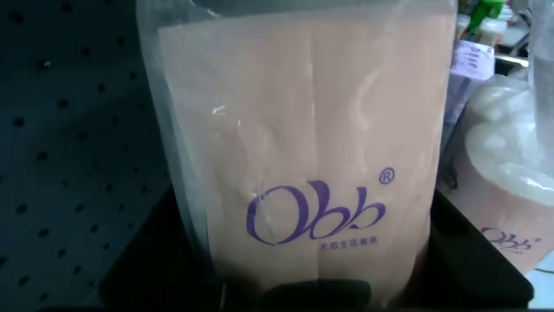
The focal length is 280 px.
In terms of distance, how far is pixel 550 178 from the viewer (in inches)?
6.11
